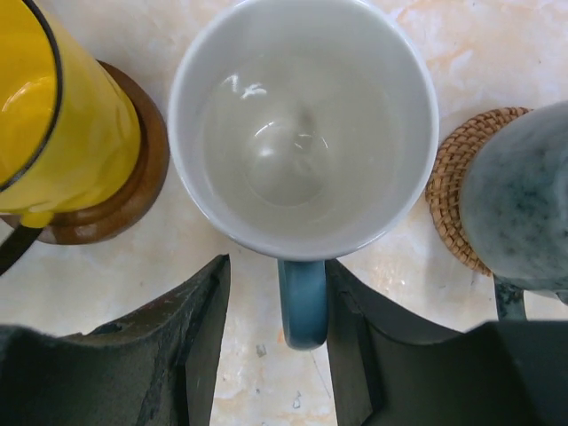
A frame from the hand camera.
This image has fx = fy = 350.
Operator: Straight-line distance, the grey-green cup located at 524,204 to the yellow cup located at 62,116, in centimeters?
Robot: About 17.9 centimetres apart.
Operator: Tell me which of the yellow cup located at 62,116 and the grey-green cup located at 524,204 is more distant from the lens.
Robot: The grey-green cup is deeper.
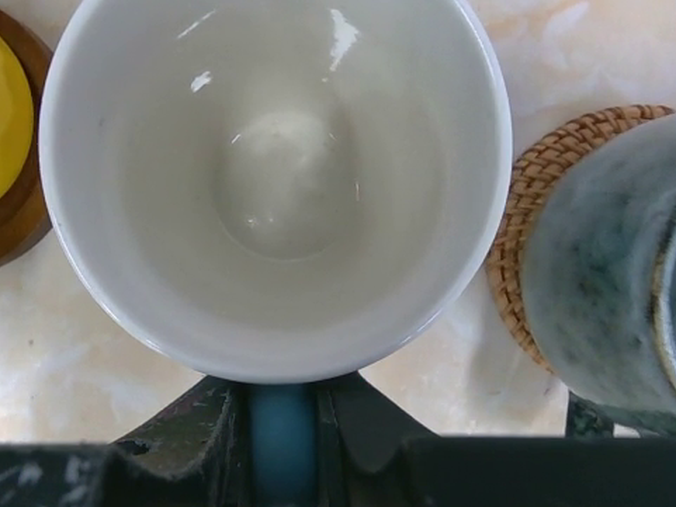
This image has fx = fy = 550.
Operator: Straight-line distance, point 326,384 to the cream cup located at 277,132, in centimeters?
Robot: About 7.4 centimetres apart.
Operator: Tell me which of the grey-green cup located at 634,287 and the cream cup located at 277,132 is more distant from the lens.
Robot: The cream cup is deeper.
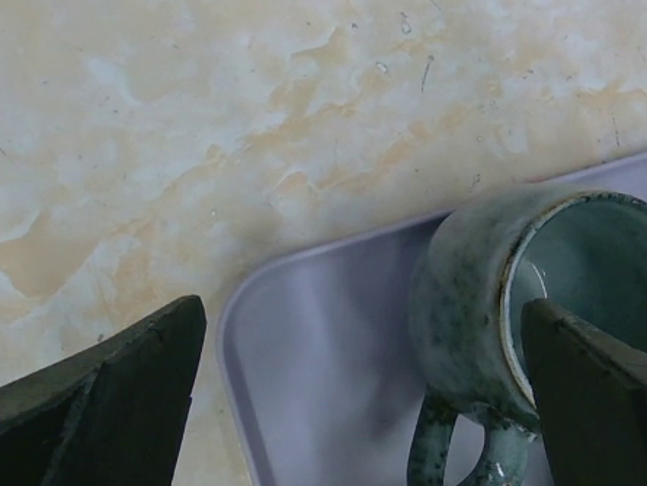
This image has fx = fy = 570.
Operator: Straight-line distance, the lavender tray located at 322,373 to point 204,400, in centimeters?
Robot: About 4.9 centimetres apart.
Operator: Tell me which of the grey-green cup located at 468,313 and the lavender tray located at 322,373 is more distant from the lens.
Robot: The lavender tray is deeper.
